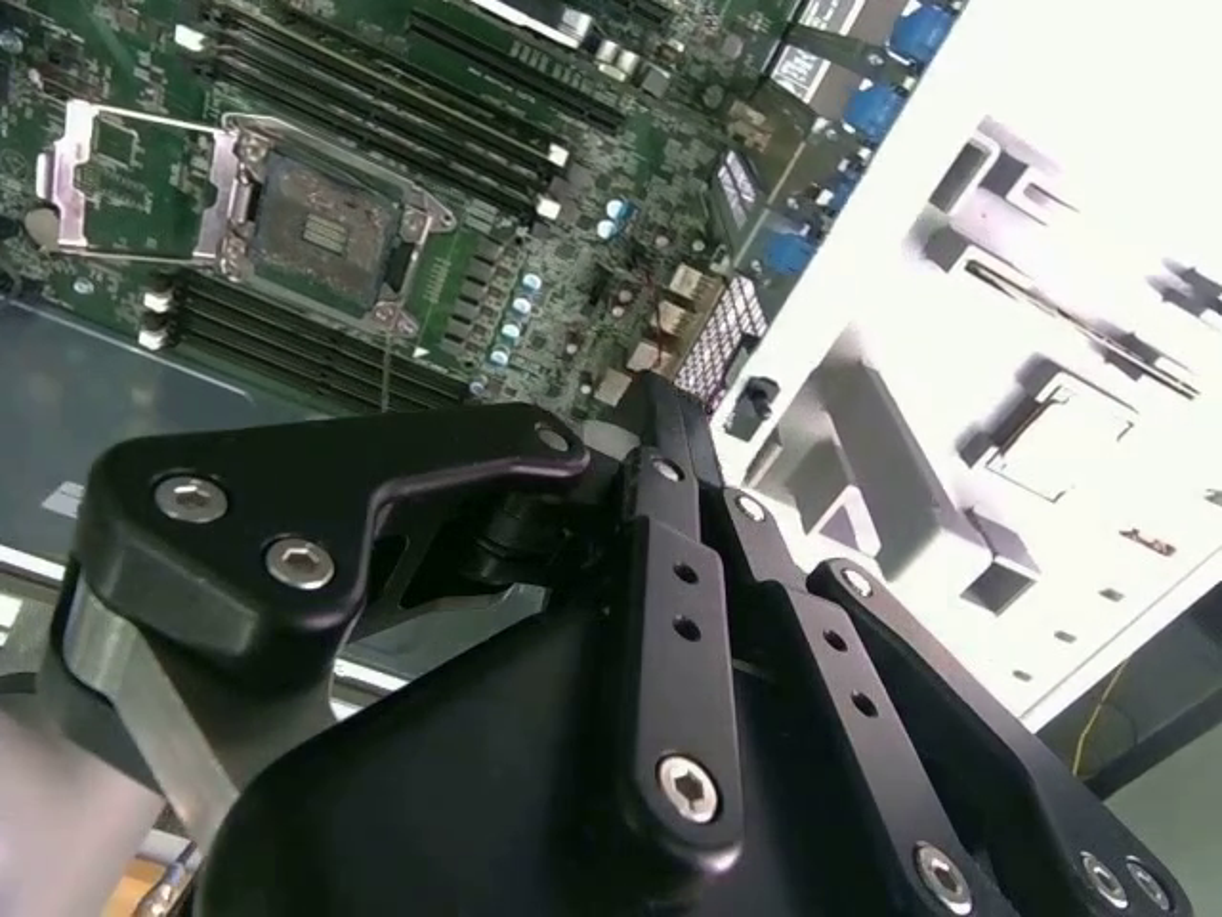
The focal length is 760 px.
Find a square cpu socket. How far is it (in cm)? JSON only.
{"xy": [325, 230], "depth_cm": 33.4}
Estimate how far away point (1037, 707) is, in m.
0.51
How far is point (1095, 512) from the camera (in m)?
0.42
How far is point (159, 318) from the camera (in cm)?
34.5
